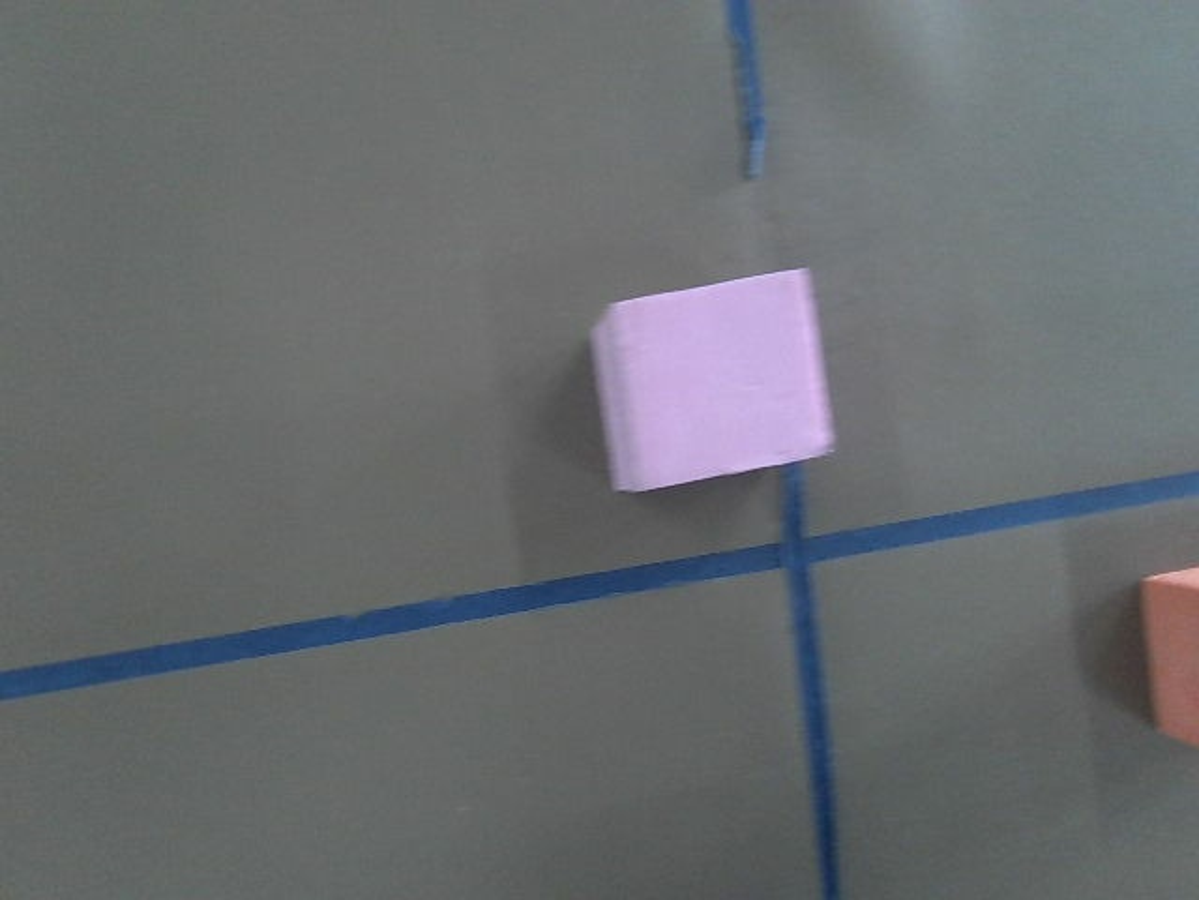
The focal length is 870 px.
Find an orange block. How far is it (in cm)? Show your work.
Pixel: (1168, 595)
Endpoints: (1169, 574), (1169, 734)
Size in the image = 734 - 574 = 160 px
Actual size ≈ 6.3 cm
Depth = focal length × actual size / size in the image = 870 × 6.3 / 160 = 34.3 cm
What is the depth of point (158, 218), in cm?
31.0
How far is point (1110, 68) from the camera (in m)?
0.35
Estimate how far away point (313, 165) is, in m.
0.32
